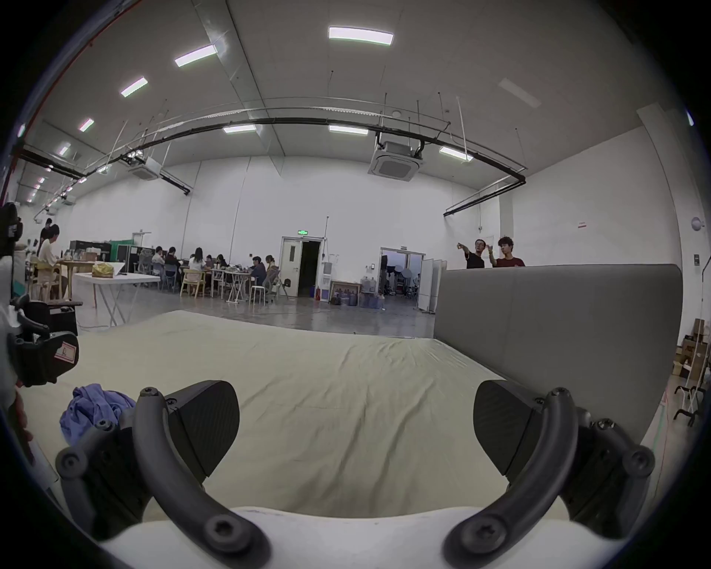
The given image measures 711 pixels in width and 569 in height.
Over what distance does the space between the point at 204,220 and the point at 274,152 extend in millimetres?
3850

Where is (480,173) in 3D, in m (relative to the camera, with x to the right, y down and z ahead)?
(4.737, -4.219, 6.359)

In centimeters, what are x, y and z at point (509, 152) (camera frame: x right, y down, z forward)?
(465.6, -398.7, 439.4)

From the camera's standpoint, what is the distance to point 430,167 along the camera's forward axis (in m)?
6.831

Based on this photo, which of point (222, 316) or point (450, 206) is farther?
point (450, 206)

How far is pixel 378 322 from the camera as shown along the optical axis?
4752 mm

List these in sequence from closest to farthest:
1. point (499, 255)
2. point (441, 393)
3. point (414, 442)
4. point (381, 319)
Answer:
point (414, 442) < point (441, 393) < point (381, 319) < point (499, 255)

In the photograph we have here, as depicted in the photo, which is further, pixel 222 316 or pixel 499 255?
pixel 499 255

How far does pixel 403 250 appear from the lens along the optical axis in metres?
7.617

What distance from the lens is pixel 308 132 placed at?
5504mm

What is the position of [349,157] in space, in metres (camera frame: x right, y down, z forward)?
(-0.205, -4.769, 7.014)

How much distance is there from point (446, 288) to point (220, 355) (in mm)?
1363

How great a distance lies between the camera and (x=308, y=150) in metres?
6.577

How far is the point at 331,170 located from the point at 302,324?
6067 millimetres

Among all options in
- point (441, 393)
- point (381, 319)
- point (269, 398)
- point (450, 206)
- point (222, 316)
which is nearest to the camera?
point (269, 398)

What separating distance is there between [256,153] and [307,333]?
830.3 centimetres

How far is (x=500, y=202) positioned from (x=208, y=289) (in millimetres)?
10436

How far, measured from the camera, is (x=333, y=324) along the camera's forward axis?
4.136 metres

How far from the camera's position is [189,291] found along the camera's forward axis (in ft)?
15.107

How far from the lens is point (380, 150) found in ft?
11.495

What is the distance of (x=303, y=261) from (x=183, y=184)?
653.2 centimetres

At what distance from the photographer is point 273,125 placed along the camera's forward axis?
5031 mm

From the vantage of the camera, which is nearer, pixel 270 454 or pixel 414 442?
pixel 270 454
